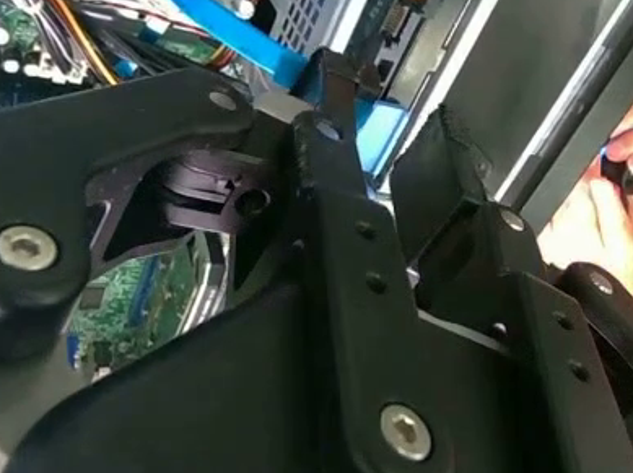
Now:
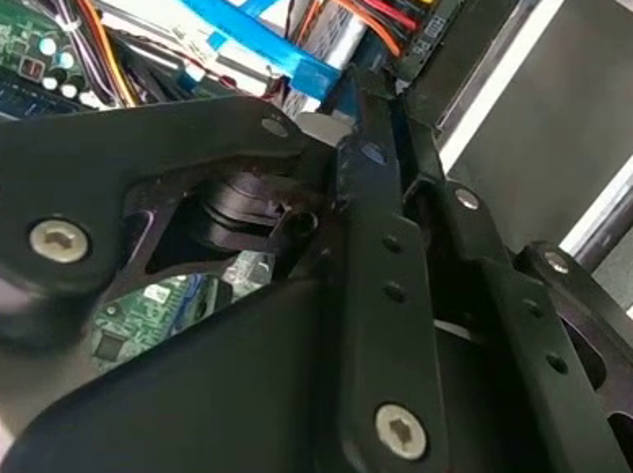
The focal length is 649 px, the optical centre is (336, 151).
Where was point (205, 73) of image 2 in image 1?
[170, 25]
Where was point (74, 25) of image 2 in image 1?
[37, 6]
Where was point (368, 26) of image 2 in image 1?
out of view
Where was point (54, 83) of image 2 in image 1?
out of view
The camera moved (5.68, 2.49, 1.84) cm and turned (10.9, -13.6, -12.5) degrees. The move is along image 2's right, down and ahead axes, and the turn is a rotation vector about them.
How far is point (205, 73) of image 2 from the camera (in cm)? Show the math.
Match in image 1: (170, 25)
Lens distortion: small
With the camera's turn undone = (170, 25) rotated by (-10.9, 13.6, 12.5) degrees = (345, 136)
Shift in x = 345 − 205 = 140 px
Pixels from centre = 345 − 336 = 9 px
Depth = (focal length × move right − pixels from centre × move ahead) ÷ shift = (649 × 5.68 − 9 × 1.84) ÷ 140 = (3686.32 − 16.56) ÷ 140 = 3669.76 ÷ 140 = 26.2 cm
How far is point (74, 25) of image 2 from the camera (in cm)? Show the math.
Match in image 1: (37, 6)
Lens distortion: small
With the camera's turn undone = (37, 6) rotated by (-10.9, 13.6, 12.5) degrees = (234, 98)
Shift in x = 234 − 74 = 160 px
Pixels from centre = 234 − 336 = -102 px
Depth = (focal length × move right − pixels from centre × move ahead) ÷ shift = (649 × 5.68 − (-102) × 1.84) ÷ 160 = (3686.32 − (-187.68)) ÷ 160 = 3874 ÷ 160 = 24.2 cm
